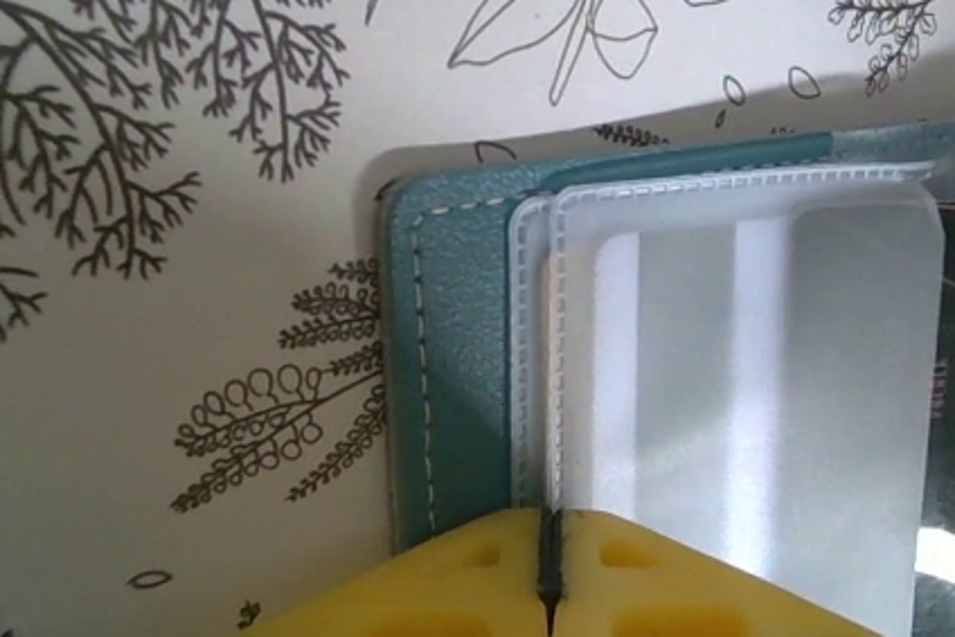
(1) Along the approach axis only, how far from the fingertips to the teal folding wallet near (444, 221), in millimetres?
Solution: 7 millimetres along the approach axis.
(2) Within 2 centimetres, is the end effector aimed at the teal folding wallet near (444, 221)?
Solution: no
